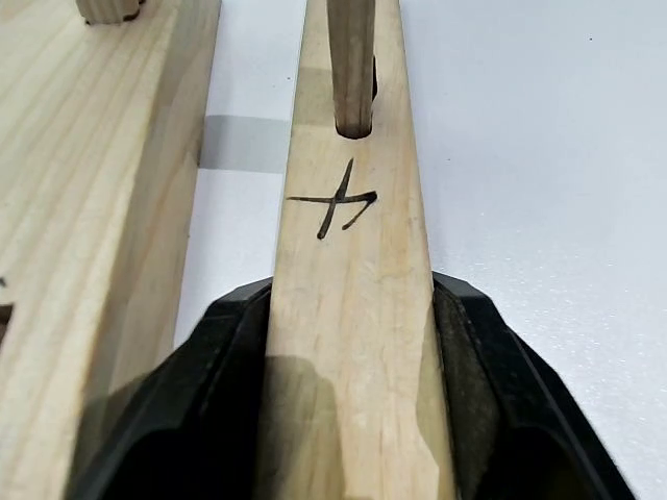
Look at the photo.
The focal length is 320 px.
Taking depth into account, what's the distance between the spot at 302,439 and the spot at 70,259 in metres?
0.083 m.
I want to know how far the spot at 628,247 is from the spot at 428,416. [metres]
0.101 m.
What depth does the camera see the spot at 70,259 at in metres?
0.091 m.
The spot at 227,78 is how far from the spot at 397,200 in metres?
0.119 m.
Depth check: is the spot at 302,439 in front of the spot at 628,247 from the camera's point of view? Yes or no?
Yes.
Is it the case that the spot at 227,78 lies farther from the camera than the spot at 230,365? Yes or no?
Yes.
I need to know which of the spot at 428,416 and the spot at 397,200 is farther from the camera.
The spot at 397,200.
